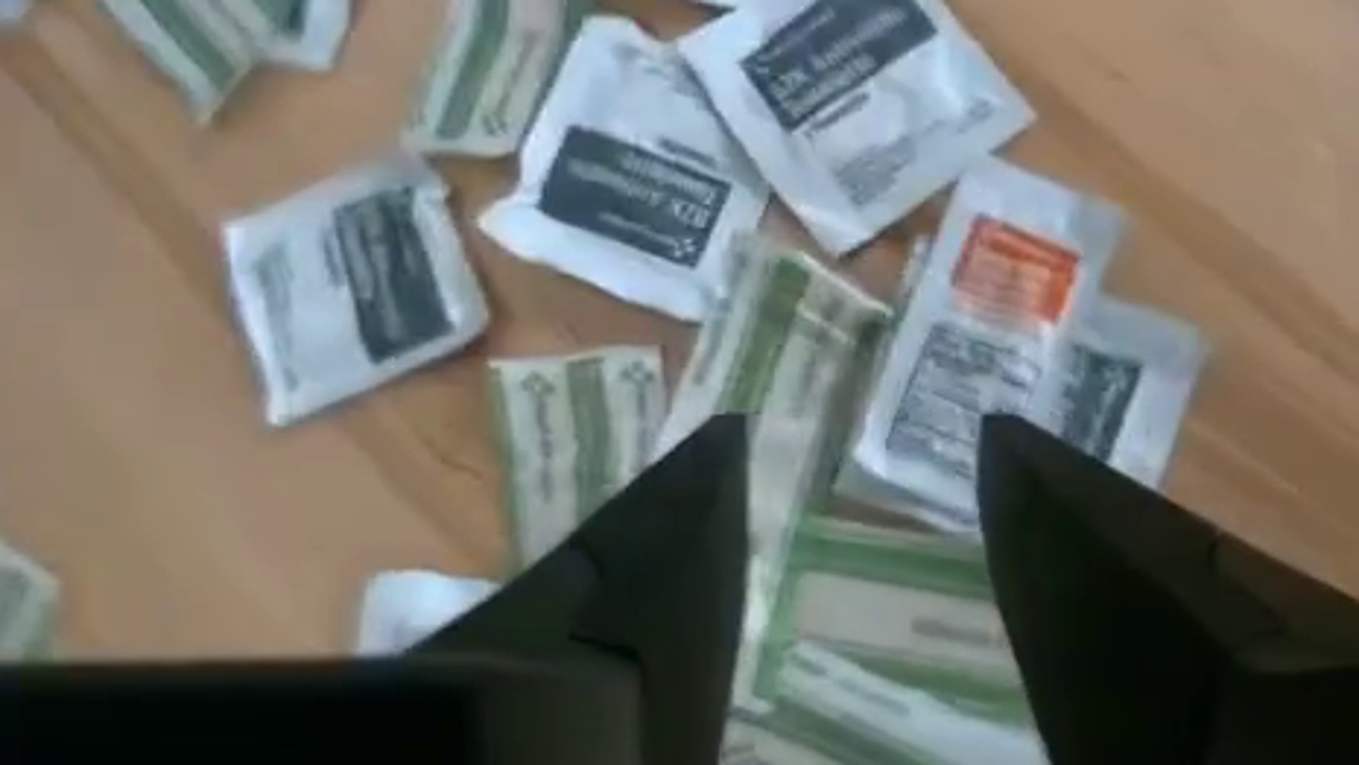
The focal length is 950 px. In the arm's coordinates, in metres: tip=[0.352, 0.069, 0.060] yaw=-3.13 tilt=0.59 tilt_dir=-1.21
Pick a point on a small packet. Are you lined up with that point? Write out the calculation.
Small packet: at (869, 106)
Going straight down, the gripper lands at: (928, 455)
Error right in the picture: about -0.010 m
Error up in the picture: about 0.069 m
Picture right, in the arm's axes = (cos(yaw), sin(yaw)) = (cos(-3.13), sin(-3.13)) = (-1.000, -0.012)
Picture up, in the arm's axes = (-sin(yaw), cos(yaw)) = (0.012, -1.000)
Move = error right * picture right + error up * picture up = -0.010 * (-1.000, -0.012) + 0.069 * (0.012, -1.000) = (0.011, -0.069) m
New position = tip + move = (0.352, 0.069) + (0.011, -0.069) = (0.363, 0.000) m
Length of the move = sqrt(0.011^2 + (-0.069)^2) = 0.070 m
Lined up (within 0.02 m)? 0.070 >= 0.02, so no
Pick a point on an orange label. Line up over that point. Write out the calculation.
Orange label: at (1018, 273)
Going straight down, the gripper lands at: (928, 455)
Error right in the picture: about 0.017 m
Error up in the picture: about 0.034 m
Picture right, in the arm's axes = (cos(yaw), sin(yaw)) = (cos(-3.13), sin(-3.13)) = (-1.000, -0.012)
Picture up, in the arm's axes = (-sin(yaw), cos(yaw)) = (0.012, -1.000)
Move = error right * picture right + error up * picture up = 0.017 * (-1.000, -0.012) + 0.034 * (0.012, -1.000) = (-0.017, -0.034) m
New position = tip + move = (0.352, 0.069) + (-0.017, -0.034) = (0.335, 0.035) m
Length of the move = sqrt((-0.017)^2 + (-0.034)^2) = 0.038 m
Lined up to begin with (within 0.02 m)? 0.038 >= 0.02, so no
